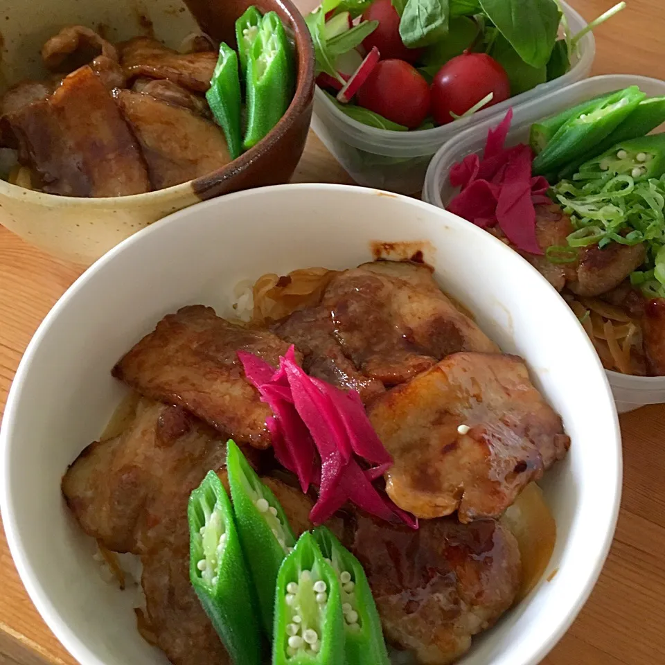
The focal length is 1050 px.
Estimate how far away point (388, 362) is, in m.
0.289
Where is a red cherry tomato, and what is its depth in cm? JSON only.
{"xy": [467, 85], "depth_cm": 35.9}
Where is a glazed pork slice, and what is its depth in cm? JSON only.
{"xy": [466, 436], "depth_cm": 26.7}
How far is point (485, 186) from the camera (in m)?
0.346
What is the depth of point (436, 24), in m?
0.358
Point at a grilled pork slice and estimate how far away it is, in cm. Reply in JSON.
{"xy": [379, 327], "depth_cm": 29.6}
